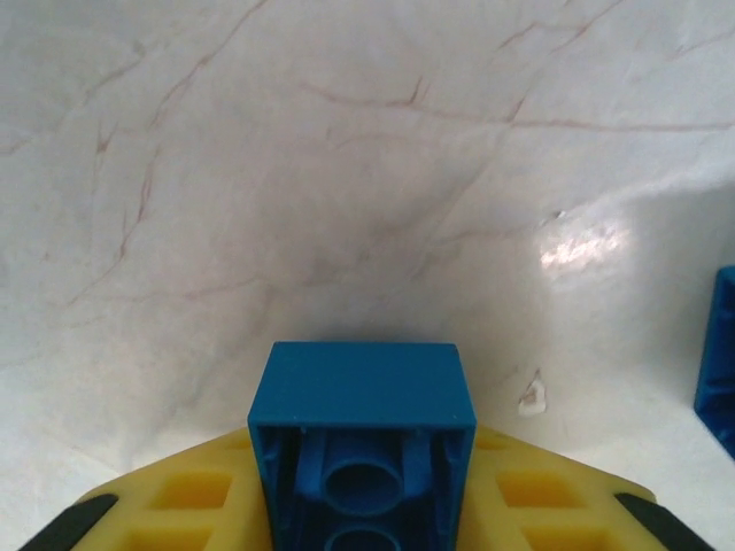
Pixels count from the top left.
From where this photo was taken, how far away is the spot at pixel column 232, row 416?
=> Approx. 9.6 cm.
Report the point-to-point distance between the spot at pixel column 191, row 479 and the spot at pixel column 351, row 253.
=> Approx. 4.4 cm.
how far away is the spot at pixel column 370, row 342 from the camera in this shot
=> Approx. 8.1 cm.
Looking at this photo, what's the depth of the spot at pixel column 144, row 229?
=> Approx. 7.8 cm.
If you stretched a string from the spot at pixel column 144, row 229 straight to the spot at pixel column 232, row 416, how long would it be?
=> Approx. 4.3 cm.
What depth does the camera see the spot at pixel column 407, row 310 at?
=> Approx. 8.1 cm.
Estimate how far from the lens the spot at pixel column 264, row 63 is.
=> Approx. 6.5 cm.
